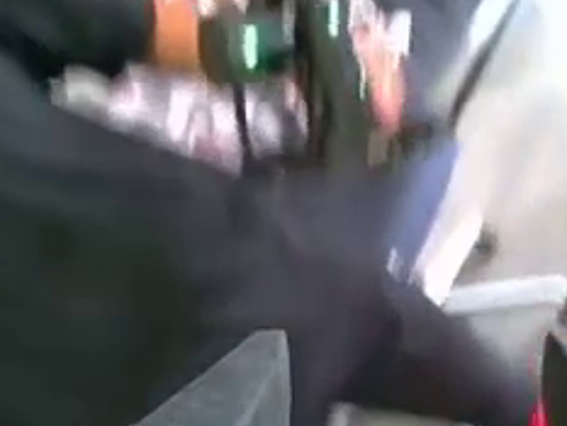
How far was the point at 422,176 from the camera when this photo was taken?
1585 millimetres

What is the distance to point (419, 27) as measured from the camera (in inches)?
111.40

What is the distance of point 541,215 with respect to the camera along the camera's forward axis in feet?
6.798

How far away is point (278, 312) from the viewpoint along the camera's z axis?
0.860m

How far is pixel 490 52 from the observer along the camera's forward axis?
2843mm

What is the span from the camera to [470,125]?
8.536 feet

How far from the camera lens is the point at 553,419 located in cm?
9.7

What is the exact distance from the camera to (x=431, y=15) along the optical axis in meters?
2.871

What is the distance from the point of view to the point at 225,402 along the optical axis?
0.080 metres
